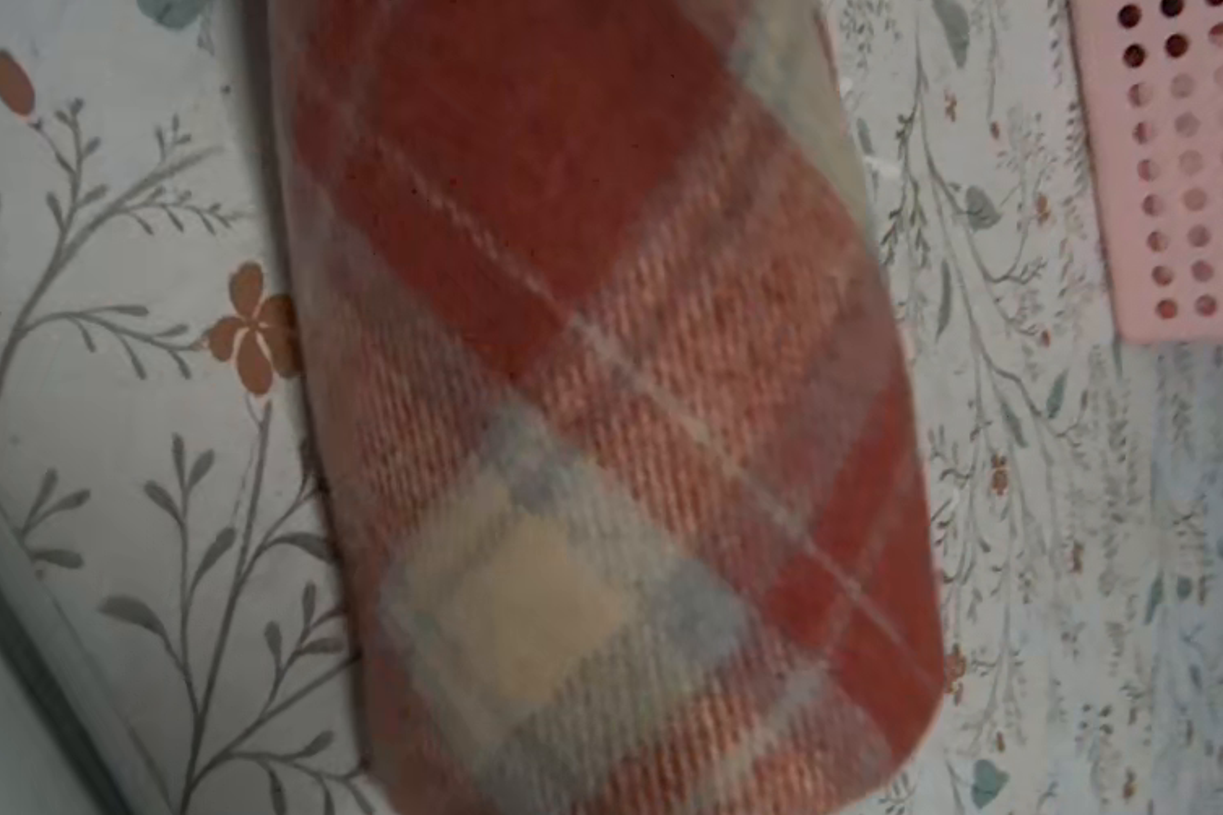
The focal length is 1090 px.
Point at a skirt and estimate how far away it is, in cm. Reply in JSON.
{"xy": [606, 325], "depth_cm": 14.3}
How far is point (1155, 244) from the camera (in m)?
0.474
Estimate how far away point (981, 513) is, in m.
0.384
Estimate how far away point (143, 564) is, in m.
0.170
